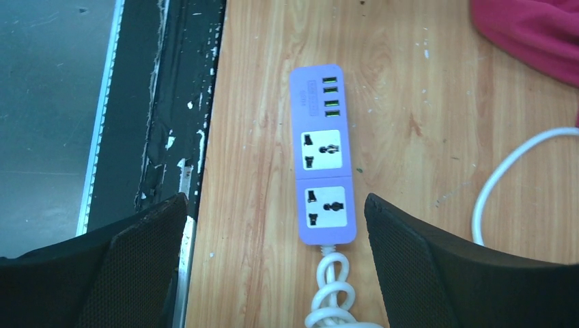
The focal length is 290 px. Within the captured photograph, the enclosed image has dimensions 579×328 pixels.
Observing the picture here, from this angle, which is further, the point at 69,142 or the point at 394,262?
the point at 69,142

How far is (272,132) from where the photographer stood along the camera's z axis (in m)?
0.296

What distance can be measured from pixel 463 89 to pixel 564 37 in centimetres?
7.6

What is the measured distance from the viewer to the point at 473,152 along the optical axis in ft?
0.882

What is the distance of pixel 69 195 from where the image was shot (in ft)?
1.030

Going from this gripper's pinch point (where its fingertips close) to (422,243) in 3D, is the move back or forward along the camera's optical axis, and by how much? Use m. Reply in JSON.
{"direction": "back", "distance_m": 0.064}

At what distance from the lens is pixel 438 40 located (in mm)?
286

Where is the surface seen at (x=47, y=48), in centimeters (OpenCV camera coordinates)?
(-28.1, -13.4, 34.1)

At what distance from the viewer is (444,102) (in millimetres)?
278

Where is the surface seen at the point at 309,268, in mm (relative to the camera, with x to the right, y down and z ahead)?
(21, 99, 275)

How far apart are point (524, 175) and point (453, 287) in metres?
0.260

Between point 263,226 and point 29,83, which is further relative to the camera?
point 29,83

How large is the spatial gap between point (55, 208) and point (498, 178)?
44.4cm

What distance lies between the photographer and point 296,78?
26.8 centimetres

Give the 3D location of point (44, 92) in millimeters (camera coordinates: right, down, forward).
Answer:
(-279, -80, 334)

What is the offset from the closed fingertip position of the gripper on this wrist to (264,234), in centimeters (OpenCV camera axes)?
(-1.6, 5.0, 13.5)

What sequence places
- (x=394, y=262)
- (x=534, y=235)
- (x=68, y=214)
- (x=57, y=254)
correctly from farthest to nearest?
1. (x=68, y=214)
2. (x=534, y=235)
3. (x=394, y=262)
4. (x=57, y=254)

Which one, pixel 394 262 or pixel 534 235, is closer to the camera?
pixel 394 262

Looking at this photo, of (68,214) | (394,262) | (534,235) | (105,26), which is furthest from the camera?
(105,26)

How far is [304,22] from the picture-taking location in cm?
30.7

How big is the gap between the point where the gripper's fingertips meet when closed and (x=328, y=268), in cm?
13.4

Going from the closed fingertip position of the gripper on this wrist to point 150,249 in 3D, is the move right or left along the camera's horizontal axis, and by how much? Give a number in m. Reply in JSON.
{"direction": "left", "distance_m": 0.045}

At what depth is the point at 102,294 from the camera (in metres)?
0.083

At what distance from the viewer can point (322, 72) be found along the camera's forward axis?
10.47 inches

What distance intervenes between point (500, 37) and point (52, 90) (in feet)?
1.530

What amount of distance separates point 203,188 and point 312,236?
0.402 ft

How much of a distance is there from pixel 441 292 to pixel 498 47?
298 millimetres
